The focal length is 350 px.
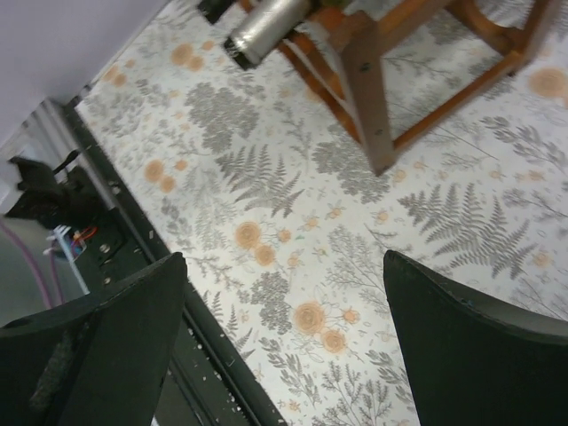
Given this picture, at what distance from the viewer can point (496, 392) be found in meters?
0.070

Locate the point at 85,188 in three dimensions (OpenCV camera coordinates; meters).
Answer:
(-0.365, -0.051, 0.624)

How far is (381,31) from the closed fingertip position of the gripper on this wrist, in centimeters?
17.5

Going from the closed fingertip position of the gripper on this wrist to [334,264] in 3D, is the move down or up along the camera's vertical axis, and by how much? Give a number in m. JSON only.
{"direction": "down", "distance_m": 0.043}

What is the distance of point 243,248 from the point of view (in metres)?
0.507

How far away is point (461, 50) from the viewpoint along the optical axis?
18.03 inches

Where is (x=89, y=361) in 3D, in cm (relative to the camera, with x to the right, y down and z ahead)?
(-4.4, 3.2, 7.7)

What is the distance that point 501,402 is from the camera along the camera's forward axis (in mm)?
69

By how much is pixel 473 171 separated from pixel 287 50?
0.311 meters

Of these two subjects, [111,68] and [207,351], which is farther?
[111,68]

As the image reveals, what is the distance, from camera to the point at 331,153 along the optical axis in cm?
49.0

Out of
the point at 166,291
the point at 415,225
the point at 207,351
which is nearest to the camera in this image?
the point at 166,291

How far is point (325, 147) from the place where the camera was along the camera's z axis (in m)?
0.495

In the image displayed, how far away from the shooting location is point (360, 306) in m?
0.437

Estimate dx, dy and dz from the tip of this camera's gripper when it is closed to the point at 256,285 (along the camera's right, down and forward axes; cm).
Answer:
(-4.1, 7.7, 34.0)

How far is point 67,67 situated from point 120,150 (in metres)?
0.257

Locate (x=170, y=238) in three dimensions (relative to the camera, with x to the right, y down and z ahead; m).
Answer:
(-0.186, 0.034, 0.553)

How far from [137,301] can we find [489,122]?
0.463m

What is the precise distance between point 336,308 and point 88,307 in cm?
38.9

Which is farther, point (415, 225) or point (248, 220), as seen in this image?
point (248, 220)

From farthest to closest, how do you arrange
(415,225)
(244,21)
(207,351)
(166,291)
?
1. (207,351)
2. (415,225)
3. (244,21)
4. (166,291)

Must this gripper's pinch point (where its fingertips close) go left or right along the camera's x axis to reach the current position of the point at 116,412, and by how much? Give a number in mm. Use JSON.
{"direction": "left", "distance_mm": 43}

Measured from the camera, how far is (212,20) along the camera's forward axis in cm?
43.3

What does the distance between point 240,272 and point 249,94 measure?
28.1 cm

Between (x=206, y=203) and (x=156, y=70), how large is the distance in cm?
29.1

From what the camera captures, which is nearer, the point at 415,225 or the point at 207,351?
the point at 415,225

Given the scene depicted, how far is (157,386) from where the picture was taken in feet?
0.382
